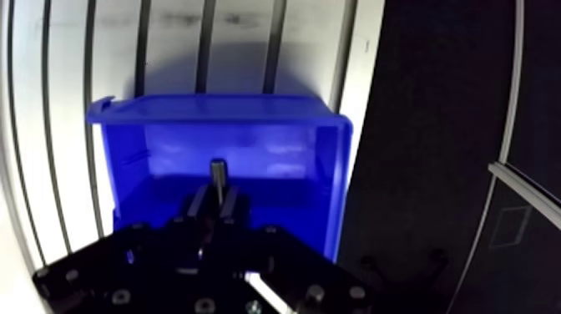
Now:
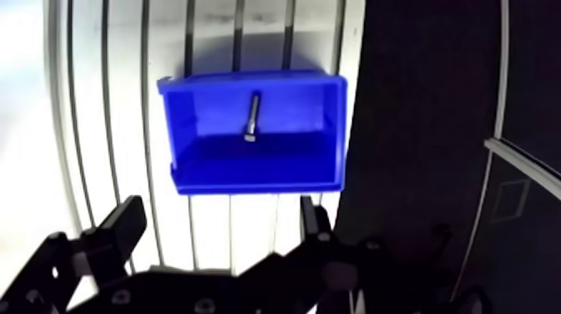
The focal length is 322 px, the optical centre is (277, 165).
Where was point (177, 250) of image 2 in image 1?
hidden
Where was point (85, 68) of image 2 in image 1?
[25, 79]
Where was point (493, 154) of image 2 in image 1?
[497, 179]
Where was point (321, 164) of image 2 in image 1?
[309, 226]
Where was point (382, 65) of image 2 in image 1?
[387, 79]
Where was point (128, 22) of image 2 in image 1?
[71, 23]
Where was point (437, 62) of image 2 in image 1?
[446, 79]
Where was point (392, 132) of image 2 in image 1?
[393, 151]
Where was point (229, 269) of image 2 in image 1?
out of view
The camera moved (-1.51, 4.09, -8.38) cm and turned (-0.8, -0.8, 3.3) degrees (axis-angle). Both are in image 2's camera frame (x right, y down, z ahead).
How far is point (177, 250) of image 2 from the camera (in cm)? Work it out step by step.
Match in image 1: hidden, so can't triangulate
Estimated depth ~ 40.1 cm
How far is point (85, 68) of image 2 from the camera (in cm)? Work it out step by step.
Match in image 1: (25, 79)
Lens distortion: too large to triangulate
Estimated depth ~ 30.4 cm
